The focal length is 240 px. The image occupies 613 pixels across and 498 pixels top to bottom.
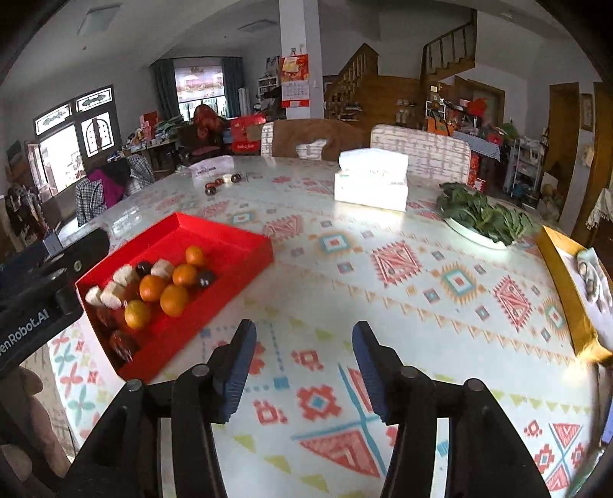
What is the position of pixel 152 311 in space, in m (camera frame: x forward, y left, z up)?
(0.239, 0.182, -0.056)

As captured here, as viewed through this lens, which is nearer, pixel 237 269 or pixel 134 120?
pixel 237 269

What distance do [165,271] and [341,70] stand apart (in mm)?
4389

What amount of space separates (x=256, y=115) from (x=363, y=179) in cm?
270.7

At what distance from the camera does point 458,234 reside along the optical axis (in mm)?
342

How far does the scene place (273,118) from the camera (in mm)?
2492

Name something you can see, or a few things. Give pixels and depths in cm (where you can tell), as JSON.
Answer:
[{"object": "white tissue box", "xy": [370, 179], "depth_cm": 39.3}, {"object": "yellow box", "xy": [566, 290]}, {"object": "red tray", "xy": [229, 239], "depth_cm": 33.1}]

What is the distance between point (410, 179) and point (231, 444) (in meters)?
0.664

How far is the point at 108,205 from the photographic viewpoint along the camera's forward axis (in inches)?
32.56

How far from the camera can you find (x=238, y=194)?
510mm

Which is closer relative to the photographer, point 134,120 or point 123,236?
point 123,236

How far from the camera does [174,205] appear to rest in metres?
0.506

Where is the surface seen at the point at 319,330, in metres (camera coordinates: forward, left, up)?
(0.219, -0.016, -0.063)

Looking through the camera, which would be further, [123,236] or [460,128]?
[460,128]

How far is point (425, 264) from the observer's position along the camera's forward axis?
0.287 m

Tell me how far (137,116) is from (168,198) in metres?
5.350

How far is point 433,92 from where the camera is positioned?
6.122 ft

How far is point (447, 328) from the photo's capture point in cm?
20.5
